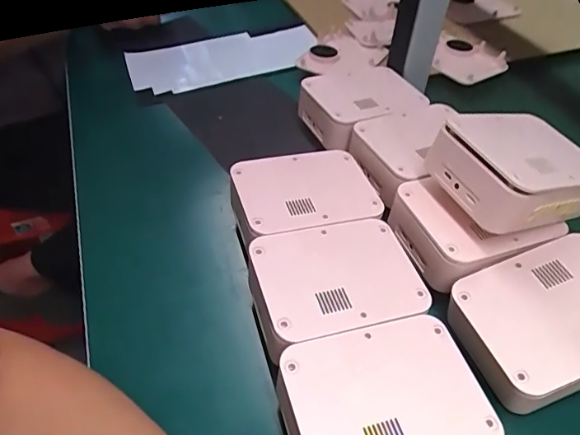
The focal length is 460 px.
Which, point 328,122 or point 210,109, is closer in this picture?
point 328,122

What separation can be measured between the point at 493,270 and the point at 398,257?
7.3 cm

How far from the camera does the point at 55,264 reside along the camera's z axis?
93.2cm

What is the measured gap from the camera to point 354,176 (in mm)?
445

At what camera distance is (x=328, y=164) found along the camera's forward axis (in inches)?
18.19

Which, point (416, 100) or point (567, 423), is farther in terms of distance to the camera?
point (416, 100)

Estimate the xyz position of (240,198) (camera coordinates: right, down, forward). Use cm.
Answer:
(-4.8, -1.8, 44.1)

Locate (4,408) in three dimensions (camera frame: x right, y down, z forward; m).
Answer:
(-0.172, 0.115, 0.278)

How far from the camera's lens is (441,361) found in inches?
12.55

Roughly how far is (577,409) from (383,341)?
0.153m

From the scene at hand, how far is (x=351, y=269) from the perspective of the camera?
36.4 centimetres

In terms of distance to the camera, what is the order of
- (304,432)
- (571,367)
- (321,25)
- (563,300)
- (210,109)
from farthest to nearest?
(321,25)
(210,109)
(563,300)
(571,367)
(304,432)

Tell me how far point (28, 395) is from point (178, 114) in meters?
0.442

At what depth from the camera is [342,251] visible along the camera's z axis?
376mm

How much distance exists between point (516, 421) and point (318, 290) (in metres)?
0.171

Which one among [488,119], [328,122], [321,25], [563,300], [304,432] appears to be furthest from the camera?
[321,25]

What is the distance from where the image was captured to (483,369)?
1.143 feet

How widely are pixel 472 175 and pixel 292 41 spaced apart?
0.469 meters

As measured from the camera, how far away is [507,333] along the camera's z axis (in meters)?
0.335

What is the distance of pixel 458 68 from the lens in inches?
24.83

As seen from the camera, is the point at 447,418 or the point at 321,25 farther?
the point at 321,25

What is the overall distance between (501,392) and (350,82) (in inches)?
13.83

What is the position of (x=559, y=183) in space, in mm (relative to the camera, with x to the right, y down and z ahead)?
(204, -26, 348)
